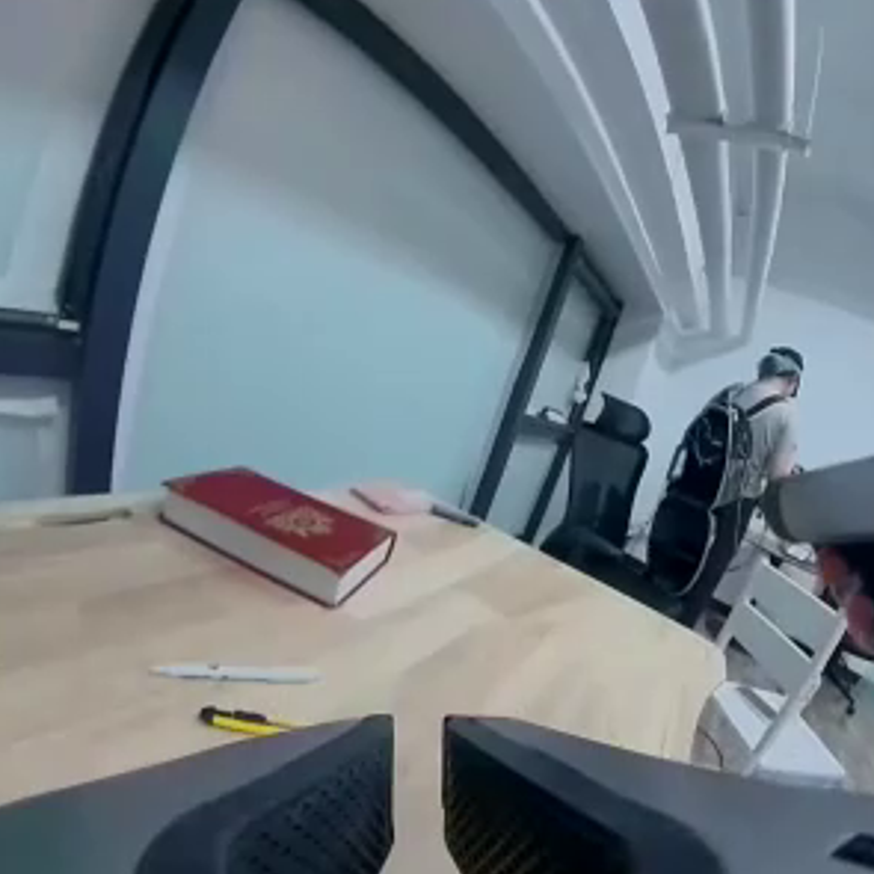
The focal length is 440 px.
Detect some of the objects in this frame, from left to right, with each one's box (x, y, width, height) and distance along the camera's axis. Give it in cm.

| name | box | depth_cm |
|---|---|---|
| red hardcover book | [160, 468, 234, 139] | 49.9 |
| black office chair | [545, 394, 107, 163] | 195.6 |
| white folding chair | [705, 551, 142, 237] | 90.1 |

